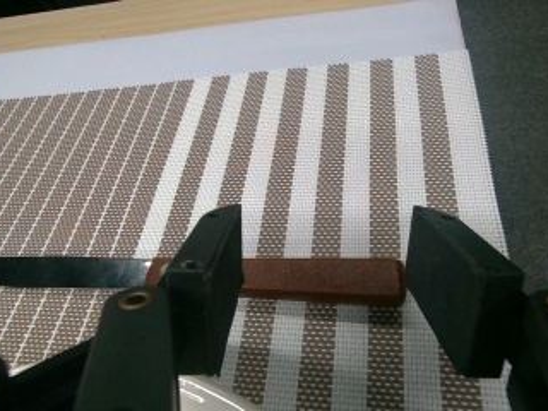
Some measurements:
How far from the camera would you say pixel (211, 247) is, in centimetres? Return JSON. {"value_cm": 8.1}
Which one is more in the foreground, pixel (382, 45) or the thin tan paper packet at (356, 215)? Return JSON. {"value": null}
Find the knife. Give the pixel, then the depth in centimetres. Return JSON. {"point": [268, 279], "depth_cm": 12.7}
